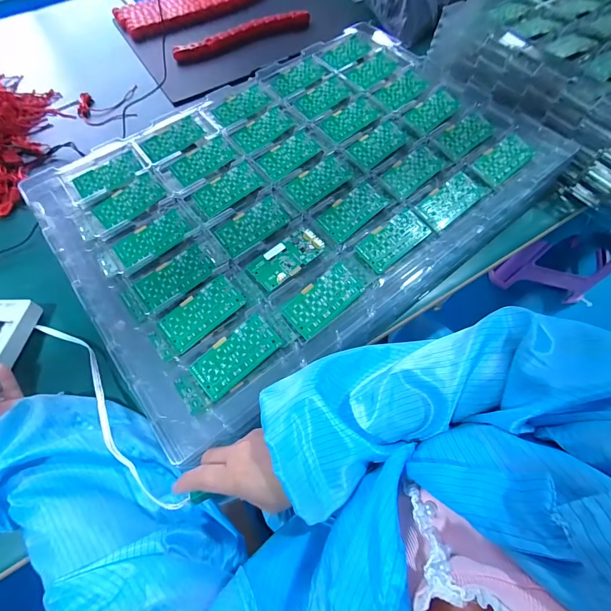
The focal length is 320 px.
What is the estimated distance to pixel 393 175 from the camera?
1.505 ft

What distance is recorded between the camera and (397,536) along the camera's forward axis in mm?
194

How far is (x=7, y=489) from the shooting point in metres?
0.32

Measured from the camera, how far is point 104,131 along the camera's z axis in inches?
25.58

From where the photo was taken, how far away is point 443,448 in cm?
24.6

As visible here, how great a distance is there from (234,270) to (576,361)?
33.6 centimetres

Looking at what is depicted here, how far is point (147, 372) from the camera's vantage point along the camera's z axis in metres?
0.36

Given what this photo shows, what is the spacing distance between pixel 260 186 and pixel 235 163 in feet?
0.19

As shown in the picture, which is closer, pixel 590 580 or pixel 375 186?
pixel 590 580

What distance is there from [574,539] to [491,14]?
78.7 centimetres

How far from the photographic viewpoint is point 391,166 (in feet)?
1.53

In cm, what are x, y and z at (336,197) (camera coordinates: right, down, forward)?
(4.3, -15.0, 44.7)

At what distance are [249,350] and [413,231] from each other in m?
0.25

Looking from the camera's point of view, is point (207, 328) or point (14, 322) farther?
point (14, 322)

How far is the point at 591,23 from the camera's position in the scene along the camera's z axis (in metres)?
0.56

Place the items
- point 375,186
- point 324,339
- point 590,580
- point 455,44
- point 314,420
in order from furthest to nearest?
point 455,44, point 375,186, point 324,339, point 314,420, point 590,580

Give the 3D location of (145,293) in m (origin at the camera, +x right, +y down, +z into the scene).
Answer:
(-0.191, -0.014, 0.385)

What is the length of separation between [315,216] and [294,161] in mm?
110

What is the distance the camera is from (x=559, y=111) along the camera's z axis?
1.640 ft

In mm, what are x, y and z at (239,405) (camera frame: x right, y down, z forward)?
(-69, 105, 338)

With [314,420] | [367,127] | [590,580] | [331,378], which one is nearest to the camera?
[590,580]

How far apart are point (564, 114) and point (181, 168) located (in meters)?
0.59

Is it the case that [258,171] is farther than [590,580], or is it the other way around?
[258,171]
